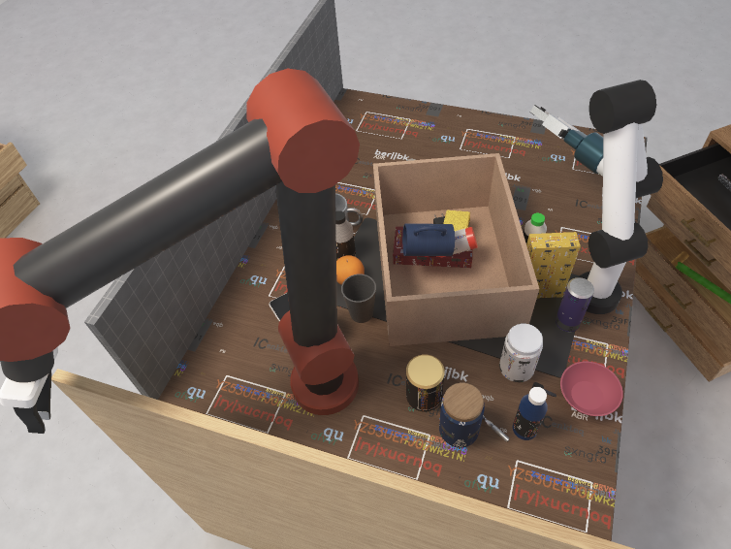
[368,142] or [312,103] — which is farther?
[368,142]

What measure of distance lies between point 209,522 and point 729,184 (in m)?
1.727

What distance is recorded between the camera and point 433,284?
1391 millimetres

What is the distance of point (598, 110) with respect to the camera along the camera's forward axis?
3.507 ft

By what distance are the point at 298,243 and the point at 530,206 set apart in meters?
0.867

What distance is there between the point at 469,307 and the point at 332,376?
12.24 inches

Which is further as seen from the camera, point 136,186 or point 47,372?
point 136,186

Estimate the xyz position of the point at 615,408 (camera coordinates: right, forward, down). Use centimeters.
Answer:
(48.3, 114.6, 26.0)

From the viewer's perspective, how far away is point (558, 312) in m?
1.278

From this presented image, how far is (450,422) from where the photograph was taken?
107.7 cm

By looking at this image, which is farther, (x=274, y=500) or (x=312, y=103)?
(x=274, y=500)

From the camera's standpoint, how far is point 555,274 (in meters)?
1.285

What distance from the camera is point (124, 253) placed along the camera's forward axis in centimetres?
72.8

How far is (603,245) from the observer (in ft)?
3.861

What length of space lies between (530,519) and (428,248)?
0.626 m

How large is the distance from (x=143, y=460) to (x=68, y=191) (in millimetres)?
1768

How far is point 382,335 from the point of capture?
4.336ft

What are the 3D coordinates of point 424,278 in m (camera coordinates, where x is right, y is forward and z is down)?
(0.138, 1.403, 0.010)

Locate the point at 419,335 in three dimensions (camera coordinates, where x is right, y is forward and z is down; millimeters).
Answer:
(115, 1271, 129)

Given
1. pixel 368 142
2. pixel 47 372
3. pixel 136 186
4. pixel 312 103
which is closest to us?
pixel 312 103

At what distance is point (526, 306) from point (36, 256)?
875mm

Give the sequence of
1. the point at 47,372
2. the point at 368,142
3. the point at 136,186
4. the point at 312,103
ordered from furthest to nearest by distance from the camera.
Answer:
the point at 136,186 → the point at 368,142 → the point at 47,372 → the point at 312,103

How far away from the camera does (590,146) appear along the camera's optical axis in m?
1.257
